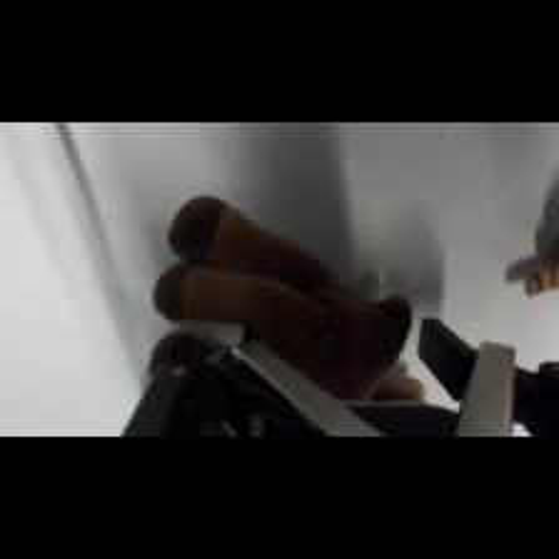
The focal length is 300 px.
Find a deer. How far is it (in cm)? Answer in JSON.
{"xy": [280, 300], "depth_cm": 12.0}
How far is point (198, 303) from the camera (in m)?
0.128
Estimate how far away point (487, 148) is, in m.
0.149
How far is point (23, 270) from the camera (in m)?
0.159
